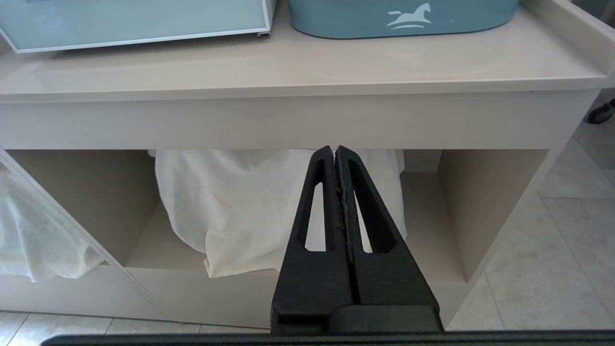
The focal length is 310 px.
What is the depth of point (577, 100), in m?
0.342
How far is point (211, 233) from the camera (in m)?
0.741
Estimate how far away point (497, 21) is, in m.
0.410
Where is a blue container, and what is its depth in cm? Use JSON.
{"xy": [325, 18], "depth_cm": 41.9}
